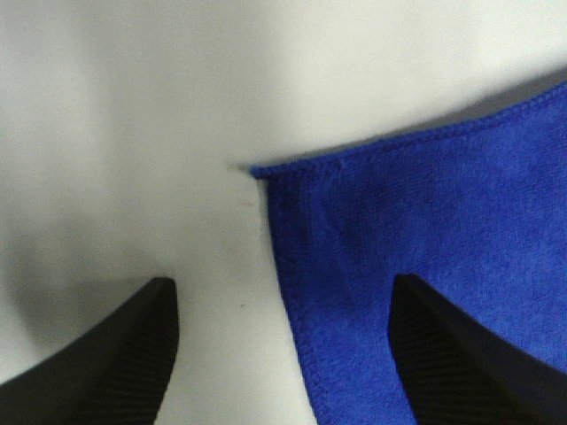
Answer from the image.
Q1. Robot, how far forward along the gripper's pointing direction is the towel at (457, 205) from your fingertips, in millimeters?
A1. 24 millimeters

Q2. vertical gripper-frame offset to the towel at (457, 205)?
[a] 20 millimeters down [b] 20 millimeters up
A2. b

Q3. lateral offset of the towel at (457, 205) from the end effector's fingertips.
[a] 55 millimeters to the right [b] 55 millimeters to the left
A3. a

